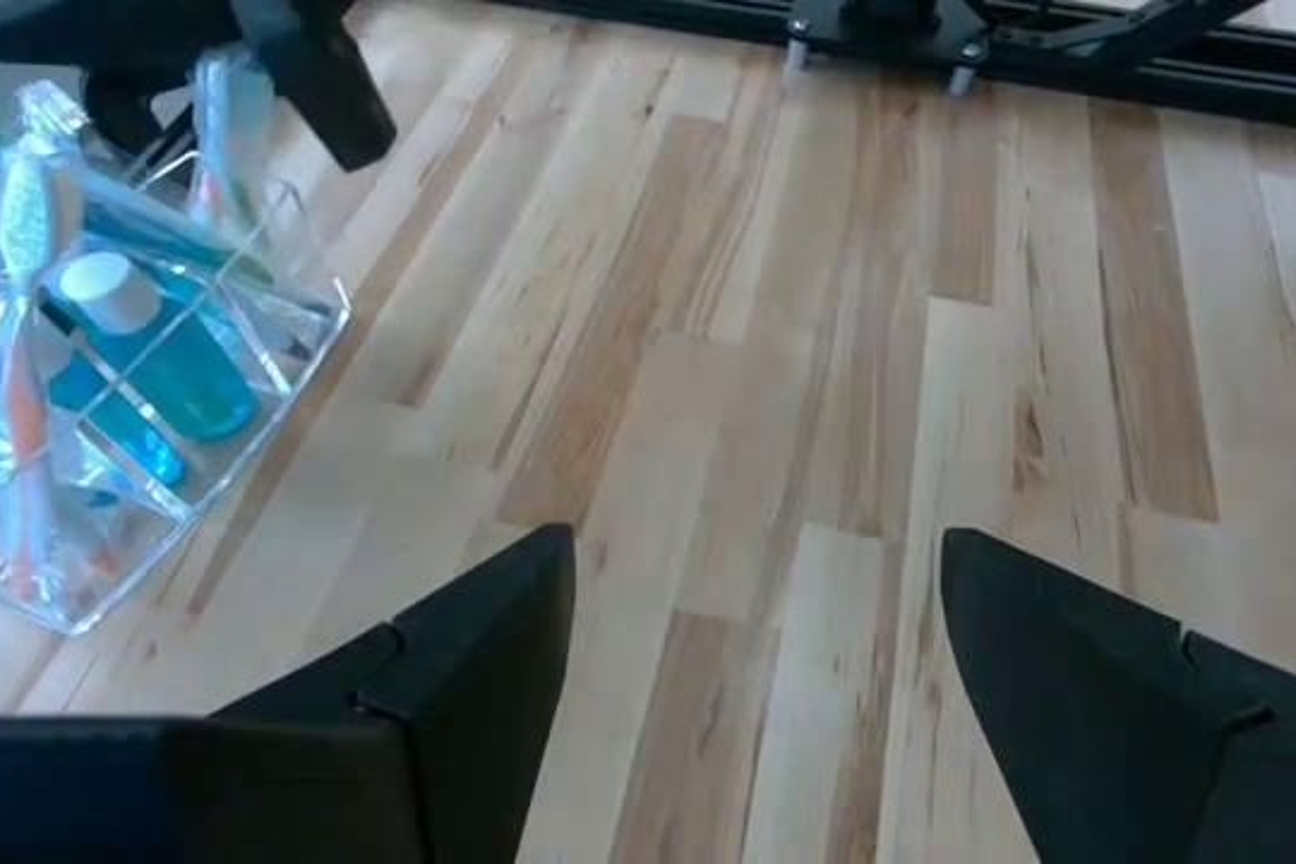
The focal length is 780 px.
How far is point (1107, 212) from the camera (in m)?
0.435
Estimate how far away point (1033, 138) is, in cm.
47.0
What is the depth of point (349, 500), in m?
0.328
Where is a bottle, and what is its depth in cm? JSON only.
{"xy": [190, 382], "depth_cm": 29.5}
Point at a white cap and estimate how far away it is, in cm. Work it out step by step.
Pixel: (116, 296)
Edge pixels: (89, 316), (134, 265)
Span in pixels = √((134 − 89)² + (316 − 265)²) = 68 px
Physical span ≈ 2.2 cm
Depth = focal length × physical span ÷ span in pixels = 780 × 2.2 ÷ 68 = 25.2 cm
